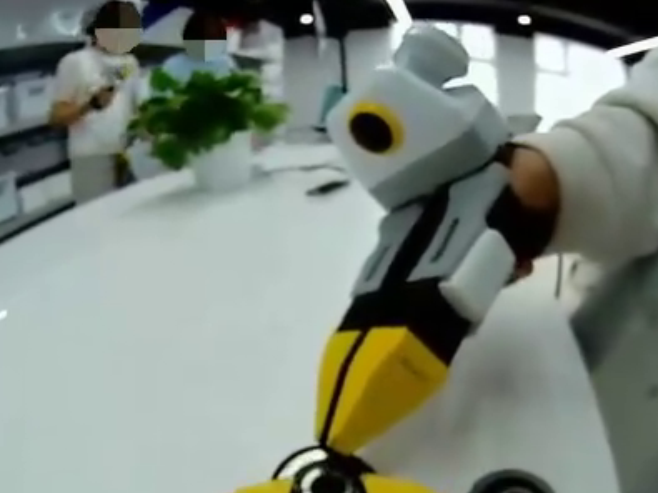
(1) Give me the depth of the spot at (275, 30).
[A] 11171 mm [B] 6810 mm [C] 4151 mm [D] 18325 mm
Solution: C
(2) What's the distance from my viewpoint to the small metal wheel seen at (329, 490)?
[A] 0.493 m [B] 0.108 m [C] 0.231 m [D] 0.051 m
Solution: B
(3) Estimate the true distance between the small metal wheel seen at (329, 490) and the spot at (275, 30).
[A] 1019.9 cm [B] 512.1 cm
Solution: B
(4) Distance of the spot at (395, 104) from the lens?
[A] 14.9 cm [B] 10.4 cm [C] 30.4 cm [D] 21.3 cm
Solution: A
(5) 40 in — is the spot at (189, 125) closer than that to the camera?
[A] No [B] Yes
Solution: B
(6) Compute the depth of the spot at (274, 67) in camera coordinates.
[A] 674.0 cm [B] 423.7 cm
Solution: B
